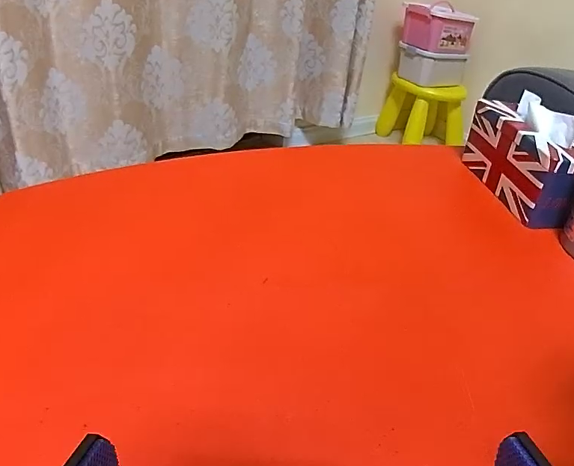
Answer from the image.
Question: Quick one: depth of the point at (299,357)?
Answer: approx. 32.2 centimeters

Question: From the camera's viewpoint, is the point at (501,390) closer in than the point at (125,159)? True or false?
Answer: true

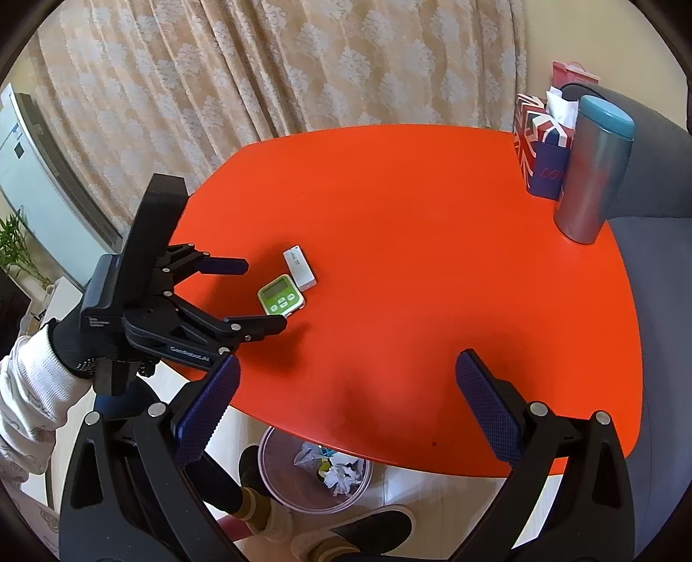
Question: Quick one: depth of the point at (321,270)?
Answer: approx. 27.5 centimeters

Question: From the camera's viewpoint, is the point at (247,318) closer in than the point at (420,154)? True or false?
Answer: true

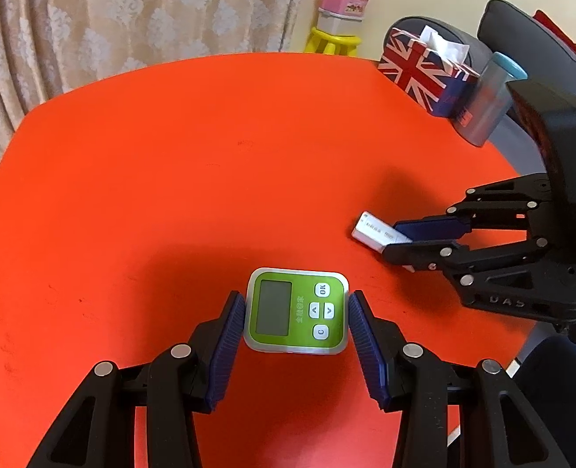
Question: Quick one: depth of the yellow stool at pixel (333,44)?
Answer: approx. 120.6 centimeters

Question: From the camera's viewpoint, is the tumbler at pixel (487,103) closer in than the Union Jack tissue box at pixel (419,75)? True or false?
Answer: true

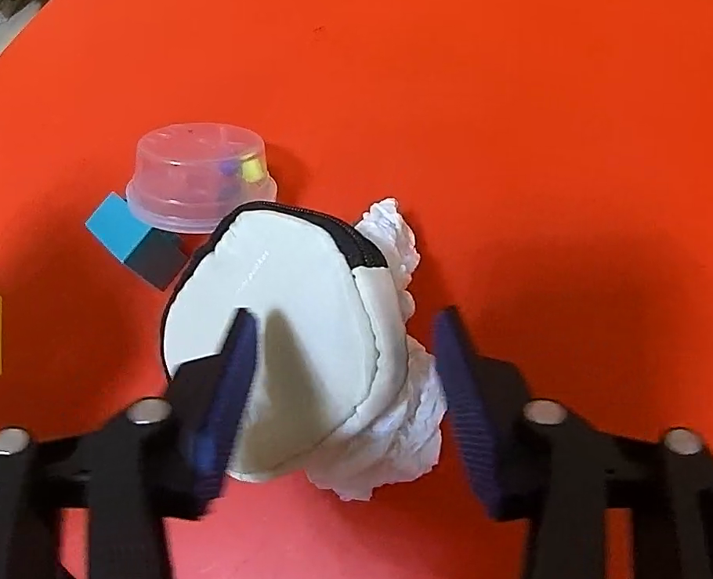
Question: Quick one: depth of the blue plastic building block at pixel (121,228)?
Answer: approx. 16.9 centimeters

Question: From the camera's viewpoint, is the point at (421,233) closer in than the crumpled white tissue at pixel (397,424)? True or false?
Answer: false

